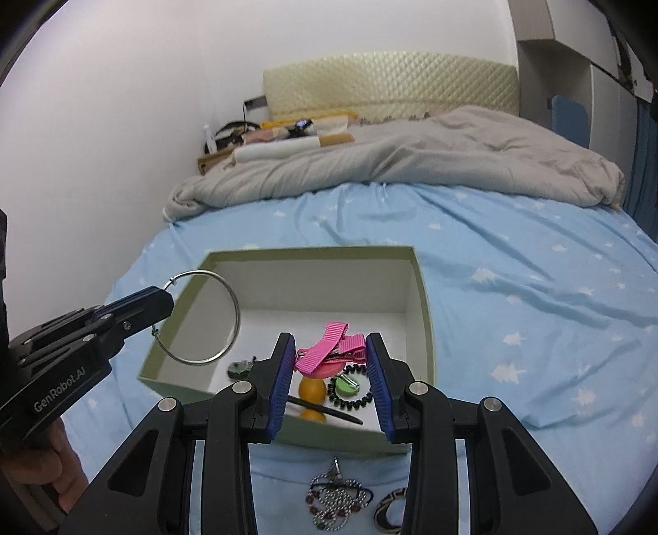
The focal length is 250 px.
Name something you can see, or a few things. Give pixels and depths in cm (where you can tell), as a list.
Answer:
- patterned ring [389,510]
- black coiled hair tie [350,397]
- orange ball [310,391]: 24.0 cm
- thin silver wire hoop [205,319]
- green box [424,313]: 20.0 cm
- dark trinket [240,368]: 27.9 cm

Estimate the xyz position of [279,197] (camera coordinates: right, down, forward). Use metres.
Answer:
(-0.128, -0.210, 0.654)

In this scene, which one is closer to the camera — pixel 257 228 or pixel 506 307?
pixel 506 307

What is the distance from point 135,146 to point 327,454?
1.452 m

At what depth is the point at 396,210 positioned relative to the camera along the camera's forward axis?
507 mm

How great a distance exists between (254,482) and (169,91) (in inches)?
70.12

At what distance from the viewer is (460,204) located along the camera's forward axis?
0.492 m

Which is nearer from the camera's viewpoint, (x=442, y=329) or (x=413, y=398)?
(x=413, y=398)

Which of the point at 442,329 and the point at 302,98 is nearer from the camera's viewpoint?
the point at 442,329

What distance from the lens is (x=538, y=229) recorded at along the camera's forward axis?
393 millimetres

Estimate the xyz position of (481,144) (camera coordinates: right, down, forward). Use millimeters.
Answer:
(590, -497, 737)

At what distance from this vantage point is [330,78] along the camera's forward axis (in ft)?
4.172

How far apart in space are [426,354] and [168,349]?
9.54 inches

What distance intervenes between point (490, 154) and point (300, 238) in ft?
1.915

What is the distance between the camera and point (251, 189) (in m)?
0.647

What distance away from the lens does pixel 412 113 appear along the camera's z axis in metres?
1.331

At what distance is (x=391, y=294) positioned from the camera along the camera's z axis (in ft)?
0.968

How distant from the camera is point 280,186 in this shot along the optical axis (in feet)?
2.075
